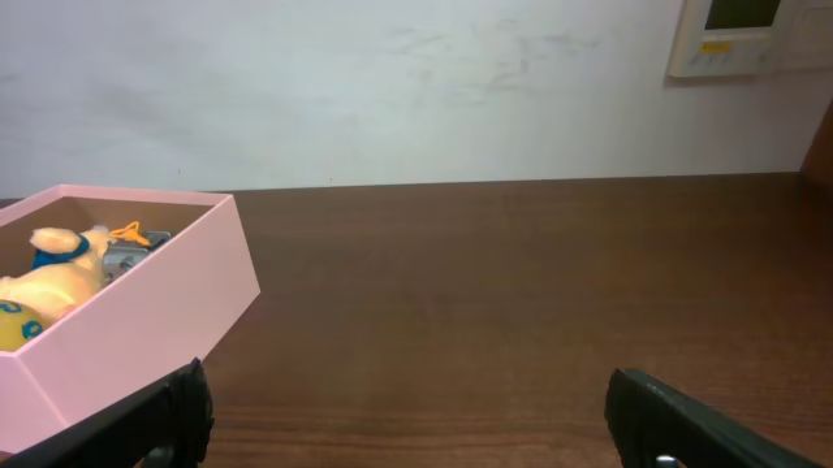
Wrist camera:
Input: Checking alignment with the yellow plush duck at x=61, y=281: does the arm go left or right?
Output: left
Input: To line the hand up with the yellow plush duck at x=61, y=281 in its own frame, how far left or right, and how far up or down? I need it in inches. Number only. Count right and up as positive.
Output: [-11, -4]
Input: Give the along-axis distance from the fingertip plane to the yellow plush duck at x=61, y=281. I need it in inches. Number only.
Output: 8
